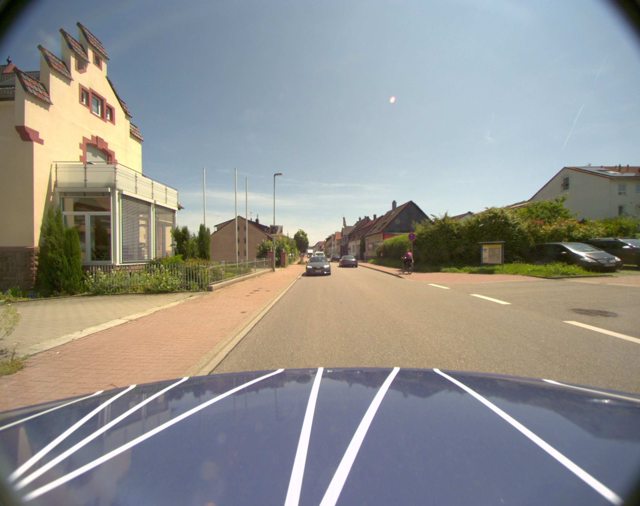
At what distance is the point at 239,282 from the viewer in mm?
11651

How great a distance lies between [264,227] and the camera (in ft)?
170

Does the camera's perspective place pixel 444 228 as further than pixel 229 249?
No

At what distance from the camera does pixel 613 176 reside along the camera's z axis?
1149 inches

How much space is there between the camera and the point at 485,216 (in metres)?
14.8

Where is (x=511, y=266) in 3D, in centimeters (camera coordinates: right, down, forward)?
(1148, 67, 1354)

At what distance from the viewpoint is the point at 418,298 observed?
802 centimetres

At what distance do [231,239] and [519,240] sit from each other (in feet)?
160

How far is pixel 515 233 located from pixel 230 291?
1737 cm

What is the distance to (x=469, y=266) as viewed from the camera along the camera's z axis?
15467 millimetres

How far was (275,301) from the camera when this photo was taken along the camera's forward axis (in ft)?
26.1

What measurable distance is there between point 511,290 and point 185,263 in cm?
1339

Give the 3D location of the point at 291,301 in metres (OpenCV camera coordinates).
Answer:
(-1.07, 1.63, 8.03)

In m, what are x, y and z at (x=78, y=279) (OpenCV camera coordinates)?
(-9.68, 0.97, 8.96)

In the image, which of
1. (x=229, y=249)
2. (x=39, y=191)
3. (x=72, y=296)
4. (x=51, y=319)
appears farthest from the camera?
(x=229, y=249)

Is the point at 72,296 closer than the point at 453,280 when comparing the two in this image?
Yes

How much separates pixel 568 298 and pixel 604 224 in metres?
16.6

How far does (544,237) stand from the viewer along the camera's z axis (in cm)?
1512

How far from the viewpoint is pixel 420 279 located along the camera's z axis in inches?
534

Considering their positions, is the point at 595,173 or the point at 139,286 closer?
the point at 139,286

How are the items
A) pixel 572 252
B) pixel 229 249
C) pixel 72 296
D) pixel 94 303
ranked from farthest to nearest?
pixel 229 249
pixel 572 252
pixel 72 296
pixel 94 303

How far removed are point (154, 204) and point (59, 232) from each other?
383 centimetres

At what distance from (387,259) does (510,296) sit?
17685 mm
